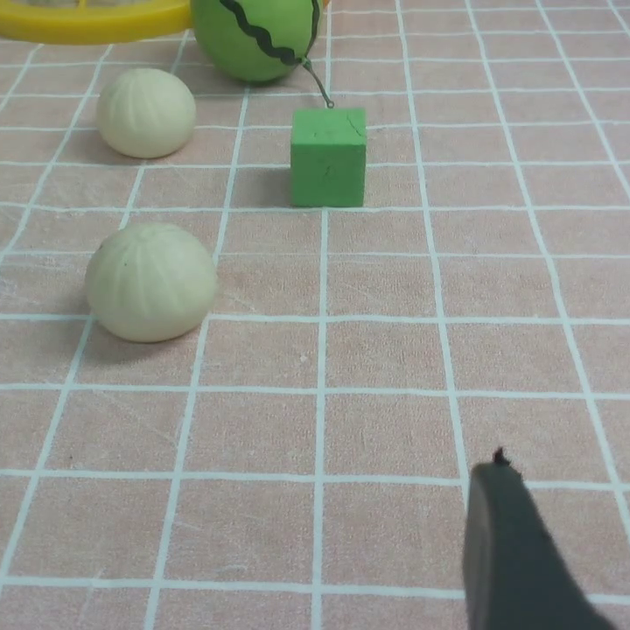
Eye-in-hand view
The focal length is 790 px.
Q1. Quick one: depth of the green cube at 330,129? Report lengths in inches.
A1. 15.2 in

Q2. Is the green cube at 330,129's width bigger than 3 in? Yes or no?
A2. no

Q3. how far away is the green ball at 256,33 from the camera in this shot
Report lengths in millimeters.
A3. 450 mm

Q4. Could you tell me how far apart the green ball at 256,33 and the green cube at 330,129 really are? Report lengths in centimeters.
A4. 10.2 cm

